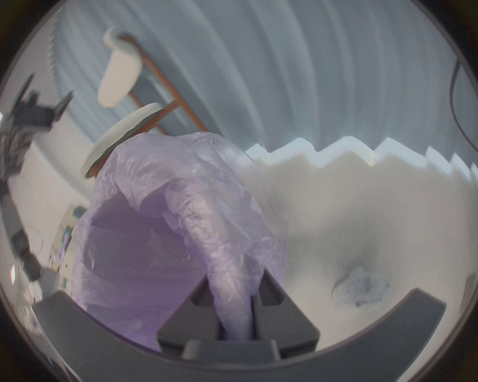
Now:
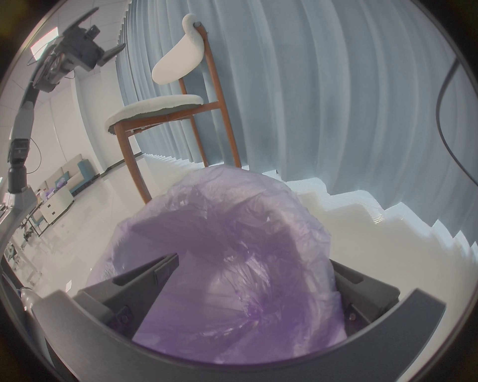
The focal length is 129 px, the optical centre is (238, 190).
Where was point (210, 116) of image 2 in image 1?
[174, 116]
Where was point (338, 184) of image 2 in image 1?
[323, 138]
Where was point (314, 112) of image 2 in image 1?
[275, 74]
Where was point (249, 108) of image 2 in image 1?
[209, 93]
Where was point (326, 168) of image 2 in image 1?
[305, 125]
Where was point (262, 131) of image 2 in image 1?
[230, 110]
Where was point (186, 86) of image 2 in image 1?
[140, 98]
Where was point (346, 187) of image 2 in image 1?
[332, 138]
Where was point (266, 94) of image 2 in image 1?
[220, 73]
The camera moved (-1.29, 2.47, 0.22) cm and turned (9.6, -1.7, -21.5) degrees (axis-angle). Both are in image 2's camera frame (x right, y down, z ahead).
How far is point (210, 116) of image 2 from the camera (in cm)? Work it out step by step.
Same point in image 1: (174, 116)
Lens distortion: too large to triangulate
Estimated depth ≈ 70.8 cm
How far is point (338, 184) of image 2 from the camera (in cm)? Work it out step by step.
Same point in image 1: (323, 138)
Lens distortion: too large to triangulate
Estimated depth ≈ 37.9 cm
